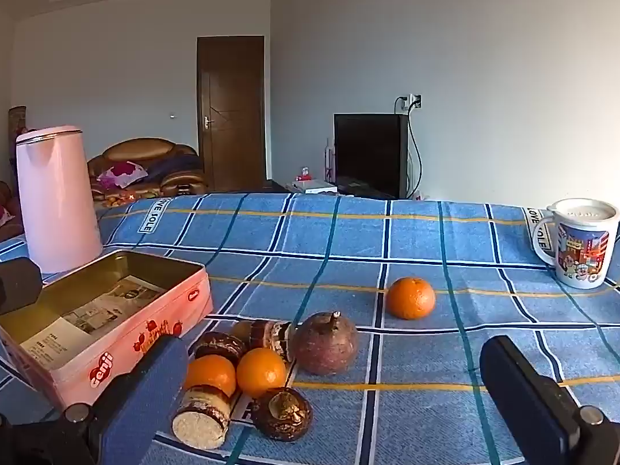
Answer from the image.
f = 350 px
Q: In the camera image, which way should you move to go from the pink kettle toward the tangerine at (410, 297), right or left?
A: Right.
Q: Someone behind the camera has a finger on the pink kettle. Should I tell them to slide it left or right to reach the tangerine at (410, 297)?
A: Right.
Q: Suppose the wrist-camera picture is spun 180 degrees. Of the pink kettle or the purple-brown fruit at (324, 346), which ends up closer to the image's top?
A: The purple-brown fruit.
Q: Taking image rows numbered from the bottom, is the row of the pink kettle minus the row of the purple-brown fruit at (324, 346) positive or negative?
A: Positive.
